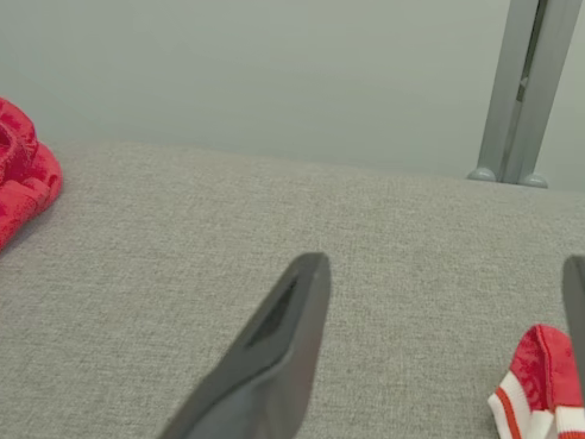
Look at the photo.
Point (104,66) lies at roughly 72 centimeters from the camera.
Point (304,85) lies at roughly 70 centimeters from the camera.
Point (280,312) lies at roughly 9 centimeters from the camera.
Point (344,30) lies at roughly 66 centimeters from the camera.
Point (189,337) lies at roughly 26 centimeters from the camera.
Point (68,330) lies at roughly 26 centimeters from the camera.
